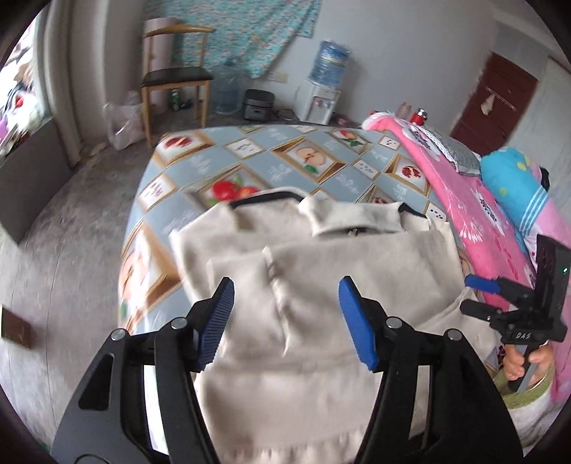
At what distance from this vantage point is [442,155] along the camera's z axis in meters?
0.720

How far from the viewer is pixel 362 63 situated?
1515mm

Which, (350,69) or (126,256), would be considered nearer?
(126,256)

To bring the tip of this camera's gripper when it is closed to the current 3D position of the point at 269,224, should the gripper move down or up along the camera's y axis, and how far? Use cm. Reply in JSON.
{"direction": "up", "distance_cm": 3.8}

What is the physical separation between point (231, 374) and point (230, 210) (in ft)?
0.671

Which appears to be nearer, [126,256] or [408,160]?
[126,256]

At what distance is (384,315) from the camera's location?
0.261 feet

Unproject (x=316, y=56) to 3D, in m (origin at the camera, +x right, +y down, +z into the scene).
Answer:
(0.240, -1.406, 1.391)

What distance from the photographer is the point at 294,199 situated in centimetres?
33.1

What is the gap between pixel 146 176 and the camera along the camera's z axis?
341 mm

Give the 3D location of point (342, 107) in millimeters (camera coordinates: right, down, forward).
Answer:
(542, -1175, 1891)

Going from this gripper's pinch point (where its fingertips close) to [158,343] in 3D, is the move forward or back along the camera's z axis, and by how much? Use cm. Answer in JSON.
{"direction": "back", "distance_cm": 7.3}

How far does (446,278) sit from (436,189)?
33.5 centimetres

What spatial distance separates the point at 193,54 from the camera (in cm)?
119.0

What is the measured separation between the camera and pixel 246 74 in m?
1.440

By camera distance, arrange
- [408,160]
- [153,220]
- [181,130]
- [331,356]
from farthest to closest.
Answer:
[181,130]
[408,160]
[153,220]
[331,356]

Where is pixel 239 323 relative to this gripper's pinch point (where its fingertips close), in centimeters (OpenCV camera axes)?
(-4.8, 6.2, 7.1)

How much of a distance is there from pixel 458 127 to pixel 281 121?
259.5 cm

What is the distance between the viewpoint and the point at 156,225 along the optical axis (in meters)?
0.271

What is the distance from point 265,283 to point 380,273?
173mm

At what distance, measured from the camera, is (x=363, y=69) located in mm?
1572

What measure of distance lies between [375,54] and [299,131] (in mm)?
1804

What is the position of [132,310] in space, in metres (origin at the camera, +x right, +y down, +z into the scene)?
(-0.185, 0.100, 0.201)

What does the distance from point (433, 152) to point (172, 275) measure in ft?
3.062

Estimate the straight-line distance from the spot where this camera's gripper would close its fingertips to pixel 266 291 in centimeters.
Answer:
10.6

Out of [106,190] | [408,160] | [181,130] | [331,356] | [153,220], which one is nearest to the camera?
[331,356]

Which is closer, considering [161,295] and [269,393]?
[269,393]
